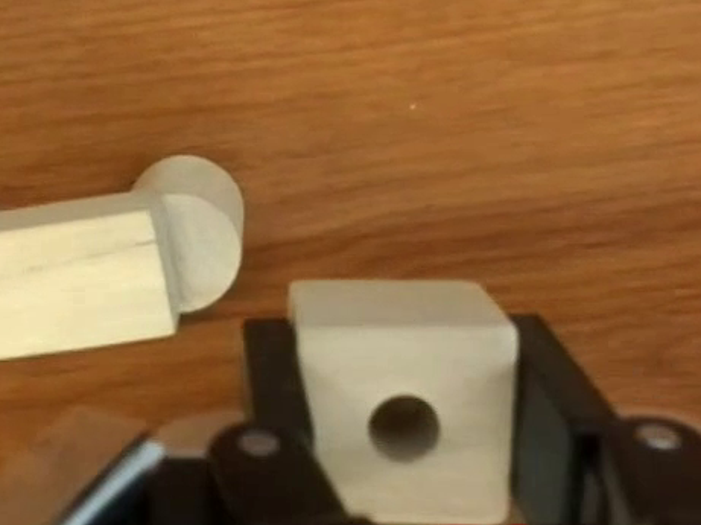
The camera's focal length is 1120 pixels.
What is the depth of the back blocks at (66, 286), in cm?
23.6
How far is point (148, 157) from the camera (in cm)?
27.0
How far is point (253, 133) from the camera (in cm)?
26.6
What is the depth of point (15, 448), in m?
0.303
